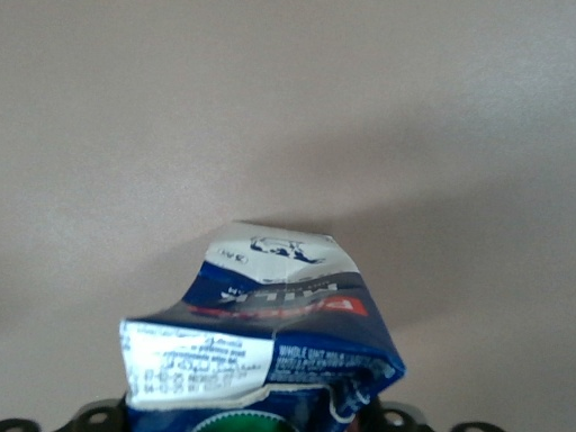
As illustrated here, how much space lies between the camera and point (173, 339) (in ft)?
0.285

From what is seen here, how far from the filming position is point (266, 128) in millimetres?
284

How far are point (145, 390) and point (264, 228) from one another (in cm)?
18.2

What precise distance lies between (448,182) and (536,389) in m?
0.161

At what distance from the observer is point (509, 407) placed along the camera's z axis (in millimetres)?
303

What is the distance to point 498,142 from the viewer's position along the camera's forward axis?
28.6cm

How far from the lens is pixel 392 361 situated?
0.301 feet

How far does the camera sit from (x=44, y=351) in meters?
0.297

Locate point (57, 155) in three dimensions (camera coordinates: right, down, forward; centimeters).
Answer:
(-15.1, -3.9, 28.4)

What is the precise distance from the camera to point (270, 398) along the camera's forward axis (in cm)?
9.9

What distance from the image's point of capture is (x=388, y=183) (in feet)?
0.944

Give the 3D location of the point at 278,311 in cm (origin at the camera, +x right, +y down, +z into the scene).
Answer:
(-0.3, 2.8, 12.6)

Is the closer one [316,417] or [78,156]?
[316,417]

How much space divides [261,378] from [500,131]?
256 millimetres

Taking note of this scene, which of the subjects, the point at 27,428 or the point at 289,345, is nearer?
the point at 289,345

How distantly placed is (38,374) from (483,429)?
0.301m

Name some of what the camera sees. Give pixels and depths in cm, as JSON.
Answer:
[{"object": "carton", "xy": [271, 326], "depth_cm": 9.4}]

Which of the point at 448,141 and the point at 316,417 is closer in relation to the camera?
the point at 316,417
